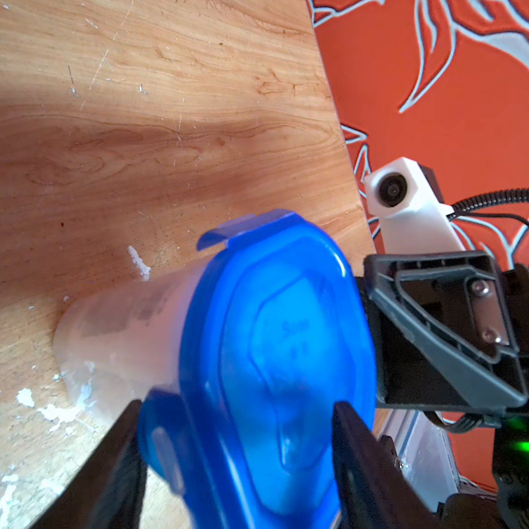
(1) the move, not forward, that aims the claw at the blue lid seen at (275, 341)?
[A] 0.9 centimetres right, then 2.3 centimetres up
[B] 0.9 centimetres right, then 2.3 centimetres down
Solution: [A] 0.9 centimetres right, then 2.3 centimetres up
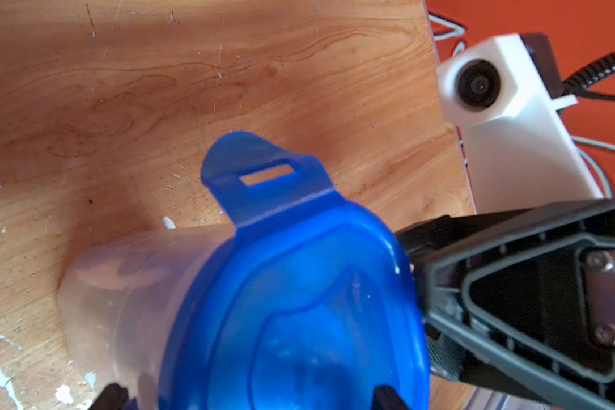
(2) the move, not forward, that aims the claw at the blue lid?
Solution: 0.3 centimetres right, then 0.8 centimetres up.
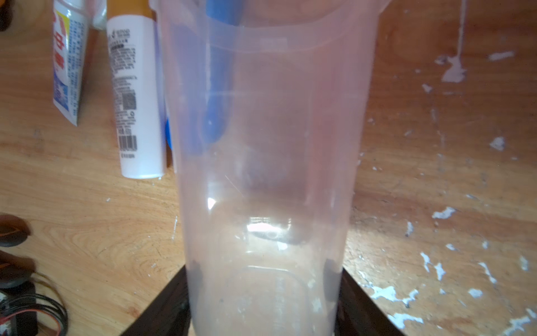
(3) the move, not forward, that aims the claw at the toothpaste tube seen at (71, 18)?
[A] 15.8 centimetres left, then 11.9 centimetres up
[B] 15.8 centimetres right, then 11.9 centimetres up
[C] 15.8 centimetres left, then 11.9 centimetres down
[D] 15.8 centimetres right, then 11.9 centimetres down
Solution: [A] 15.8 centimetres left, then 11.9 centimetres up
